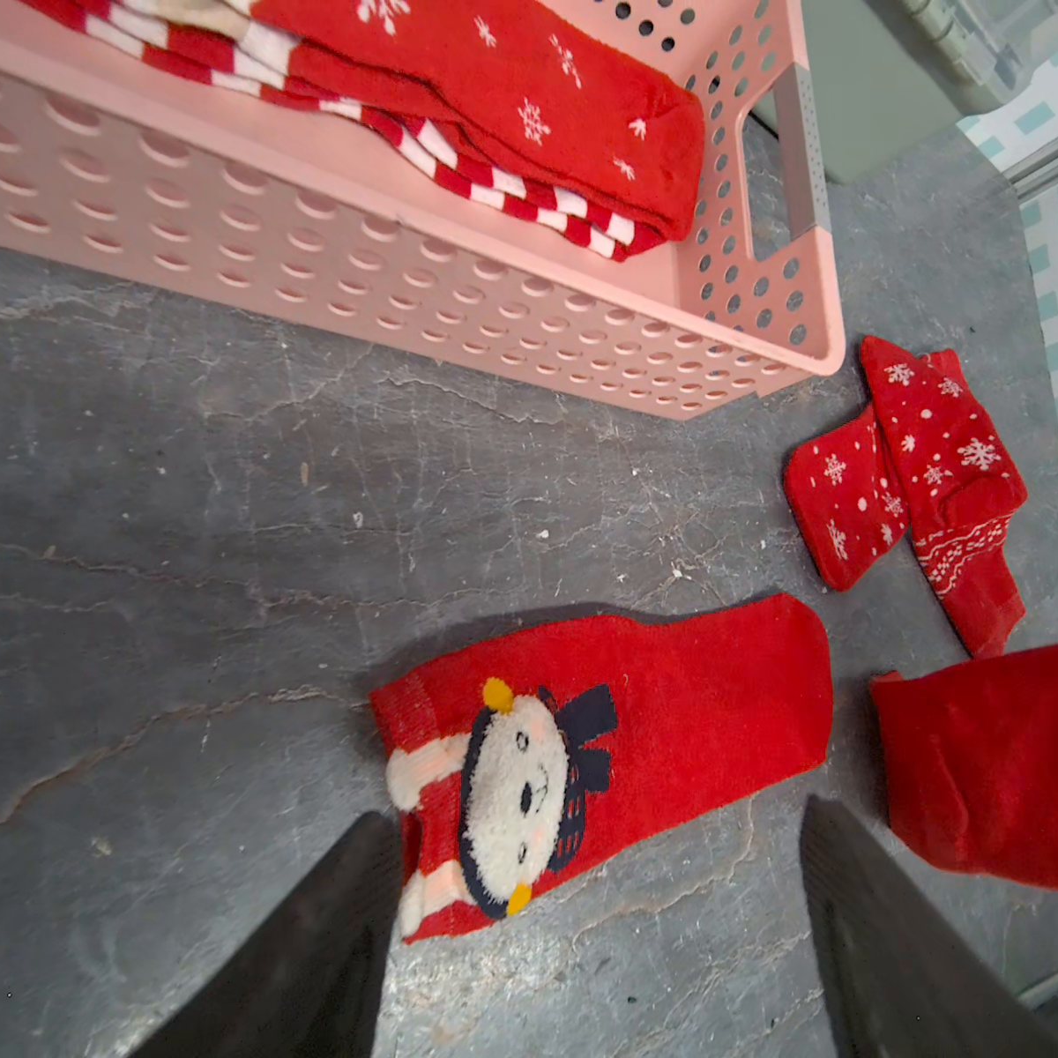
How wide is the red bear-face sock, for grasping purposes in millimetres? A rough figure will do.

87 mm

depth of the red bear-face sock
Use millimetres. A rough figure will do.

232 mm

